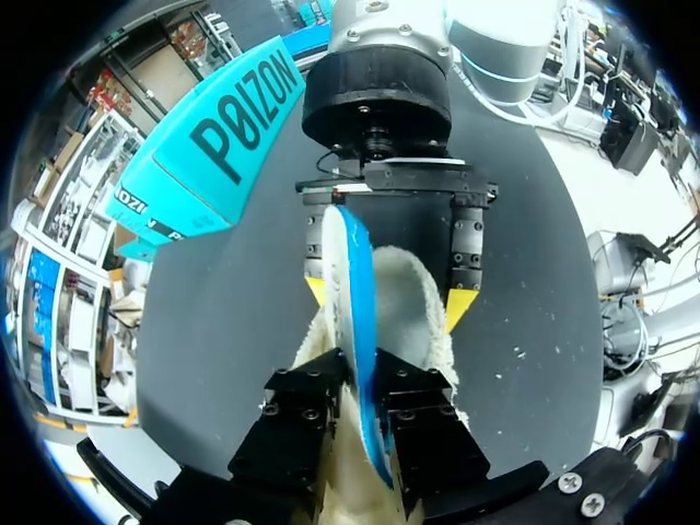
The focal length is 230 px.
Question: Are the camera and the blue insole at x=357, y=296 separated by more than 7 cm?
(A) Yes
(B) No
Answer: A

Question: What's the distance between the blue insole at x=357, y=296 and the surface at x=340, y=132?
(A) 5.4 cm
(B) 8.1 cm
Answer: B

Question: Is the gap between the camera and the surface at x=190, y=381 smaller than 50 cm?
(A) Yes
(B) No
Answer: A

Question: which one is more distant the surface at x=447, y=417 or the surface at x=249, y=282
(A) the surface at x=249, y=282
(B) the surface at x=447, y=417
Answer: A

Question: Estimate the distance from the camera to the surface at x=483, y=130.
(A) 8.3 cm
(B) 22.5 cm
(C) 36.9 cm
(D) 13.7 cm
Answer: B

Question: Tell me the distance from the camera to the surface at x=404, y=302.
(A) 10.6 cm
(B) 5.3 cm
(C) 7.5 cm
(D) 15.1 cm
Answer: D

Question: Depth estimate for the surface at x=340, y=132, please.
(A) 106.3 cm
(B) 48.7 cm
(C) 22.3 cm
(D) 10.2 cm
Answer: D

